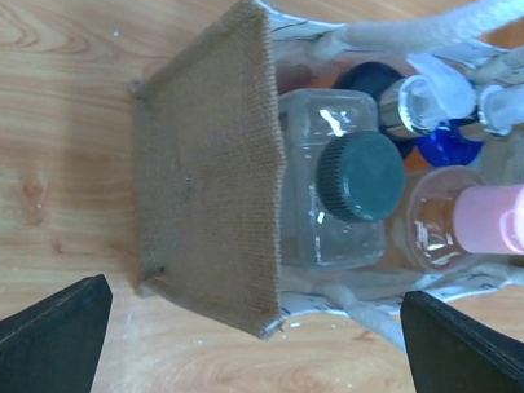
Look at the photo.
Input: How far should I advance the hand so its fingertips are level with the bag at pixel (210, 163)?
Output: around 10.6cm
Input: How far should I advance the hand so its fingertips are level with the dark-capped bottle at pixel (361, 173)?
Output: around 5.8cm
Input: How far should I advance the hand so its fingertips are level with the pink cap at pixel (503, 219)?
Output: around 5.7cm
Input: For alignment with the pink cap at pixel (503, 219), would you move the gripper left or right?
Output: right
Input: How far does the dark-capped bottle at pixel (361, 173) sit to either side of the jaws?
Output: right by 3.9cm
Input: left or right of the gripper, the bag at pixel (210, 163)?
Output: left
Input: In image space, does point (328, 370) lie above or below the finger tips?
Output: below
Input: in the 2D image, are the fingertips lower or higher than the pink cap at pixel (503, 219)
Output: lower
